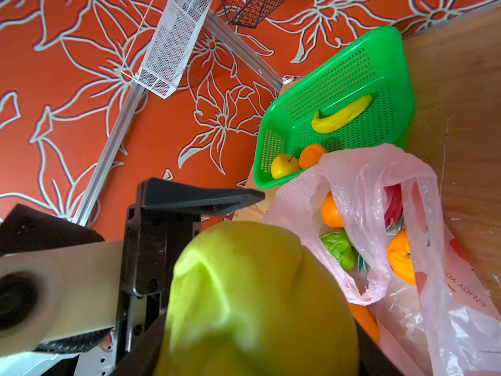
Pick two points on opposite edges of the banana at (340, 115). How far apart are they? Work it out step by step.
Actual size ≈ 13.2 cm
Edge pixels: (311, 125), (366, 108)
Size in pixels = sqrt((366 - 311)^2 + (125 - 108)^2) = 58 px
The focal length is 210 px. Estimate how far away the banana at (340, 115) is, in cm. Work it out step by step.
Depth = focal length * actual size / size in pixels = 210 * 13.2 / 58 = 47.8 cm
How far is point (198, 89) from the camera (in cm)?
69.7
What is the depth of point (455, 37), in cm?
39.1
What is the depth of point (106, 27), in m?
0.547
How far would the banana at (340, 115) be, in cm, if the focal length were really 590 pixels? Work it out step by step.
Depth = focal length * actual size / size in pixels = 590 * 13.2 / 58 = 134.3 cm
